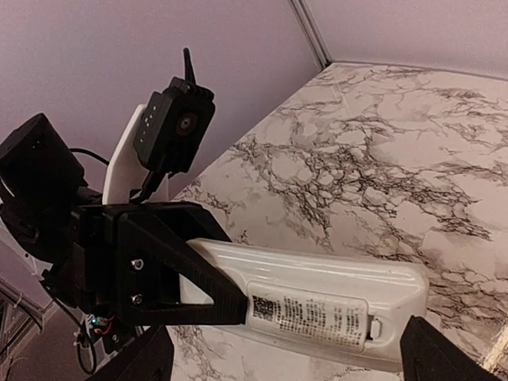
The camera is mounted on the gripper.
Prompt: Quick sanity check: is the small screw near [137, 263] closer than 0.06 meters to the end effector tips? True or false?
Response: False.

